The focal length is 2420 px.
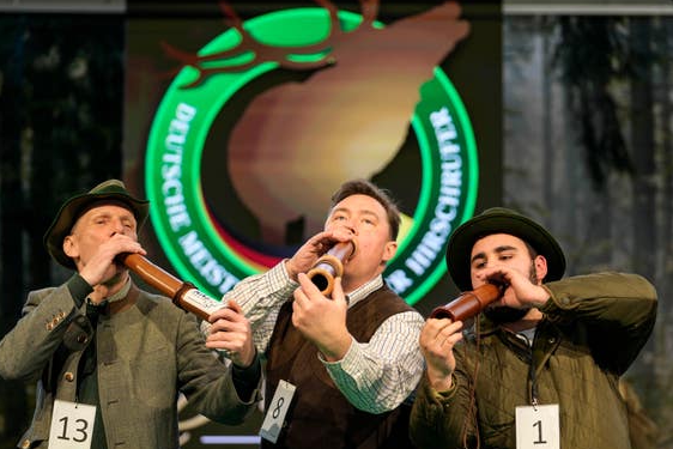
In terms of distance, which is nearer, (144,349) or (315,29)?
(144,349)

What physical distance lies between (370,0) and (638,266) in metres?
1.99

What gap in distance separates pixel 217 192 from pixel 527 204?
1.75 metres

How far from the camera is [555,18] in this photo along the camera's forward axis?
13.2 metres

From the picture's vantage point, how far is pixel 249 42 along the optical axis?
1263 cm

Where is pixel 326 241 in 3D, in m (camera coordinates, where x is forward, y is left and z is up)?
(7.51, 0.03, -0.05)

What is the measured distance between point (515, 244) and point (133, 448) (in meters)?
1.28

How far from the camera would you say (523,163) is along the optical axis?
43.1ft

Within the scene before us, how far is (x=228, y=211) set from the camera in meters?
12.4

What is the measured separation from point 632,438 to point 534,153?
6089 millimetres

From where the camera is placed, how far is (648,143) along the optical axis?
42.4 feet

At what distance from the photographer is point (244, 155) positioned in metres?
12.5

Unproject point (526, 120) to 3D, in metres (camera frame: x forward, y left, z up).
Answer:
(13.16, -1.03, 0.57)

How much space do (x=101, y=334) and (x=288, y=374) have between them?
588 mm

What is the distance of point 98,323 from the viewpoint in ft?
24.6

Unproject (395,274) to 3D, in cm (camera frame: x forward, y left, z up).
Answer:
(1217, -30, -25)

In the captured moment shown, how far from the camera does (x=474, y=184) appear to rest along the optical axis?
40.4ft

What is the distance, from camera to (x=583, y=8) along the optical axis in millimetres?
13047

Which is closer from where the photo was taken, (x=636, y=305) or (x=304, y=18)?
(x=636, y=305)

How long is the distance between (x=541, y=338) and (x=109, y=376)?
4.29 ft

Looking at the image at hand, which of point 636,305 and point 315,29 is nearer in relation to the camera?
point 636,305
